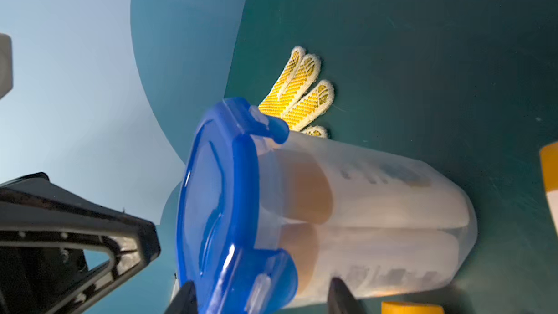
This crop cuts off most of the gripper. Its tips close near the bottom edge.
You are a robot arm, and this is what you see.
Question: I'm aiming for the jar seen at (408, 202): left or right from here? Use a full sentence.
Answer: Measured against the claw, the jar seen at (408, 202) lies right.

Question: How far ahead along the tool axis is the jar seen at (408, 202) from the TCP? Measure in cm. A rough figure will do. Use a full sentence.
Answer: Ignoring sideways offset, the jar seen at (408, 202) is ahead of the fingertips along the tool axis by 5 centimetres.

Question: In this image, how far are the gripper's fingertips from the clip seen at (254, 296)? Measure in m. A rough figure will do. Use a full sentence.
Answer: The gap between the jaw tips and the clip seen at (254, 296) is about 0.01 metres.

